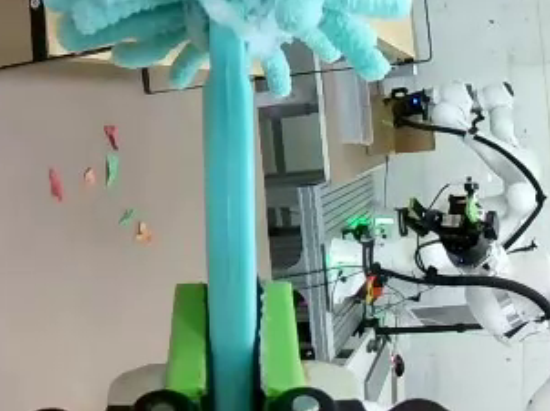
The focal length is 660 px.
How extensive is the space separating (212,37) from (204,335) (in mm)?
57

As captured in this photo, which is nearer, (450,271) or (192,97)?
(192,97)

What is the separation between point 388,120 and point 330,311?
3.105 feet

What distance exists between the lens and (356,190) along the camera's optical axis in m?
2.640

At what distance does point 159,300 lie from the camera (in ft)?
2.797

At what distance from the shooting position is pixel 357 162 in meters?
2.575

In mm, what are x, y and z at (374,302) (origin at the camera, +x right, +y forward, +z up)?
(441, 2861, -431)

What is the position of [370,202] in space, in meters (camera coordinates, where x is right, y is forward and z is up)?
(0.417, 2.834, 0.010)

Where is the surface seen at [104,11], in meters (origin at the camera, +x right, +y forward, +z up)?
(-0.029, 0.107, 0.033)

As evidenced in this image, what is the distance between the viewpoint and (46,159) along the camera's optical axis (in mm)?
640

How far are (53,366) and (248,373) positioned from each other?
22.42 inches

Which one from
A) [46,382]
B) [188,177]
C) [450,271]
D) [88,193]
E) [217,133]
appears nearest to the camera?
[217,133]

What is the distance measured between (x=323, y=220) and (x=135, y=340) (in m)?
1.647

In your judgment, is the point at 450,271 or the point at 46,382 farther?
the point at 450,271

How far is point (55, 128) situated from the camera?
2.164ft

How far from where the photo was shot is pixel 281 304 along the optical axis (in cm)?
13.7

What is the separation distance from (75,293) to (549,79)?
12.390 ft

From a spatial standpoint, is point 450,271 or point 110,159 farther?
point 450,271

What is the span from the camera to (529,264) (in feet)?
3.894

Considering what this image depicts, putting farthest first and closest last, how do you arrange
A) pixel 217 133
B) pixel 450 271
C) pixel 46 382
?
pixel 450 271 → pixel 46 382 → pixel 217 133

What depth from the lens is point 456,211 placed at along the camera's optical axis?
1.117 meters

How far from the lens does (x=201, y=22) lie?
11.7cm

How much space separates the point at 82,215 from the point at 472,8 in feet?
12.467
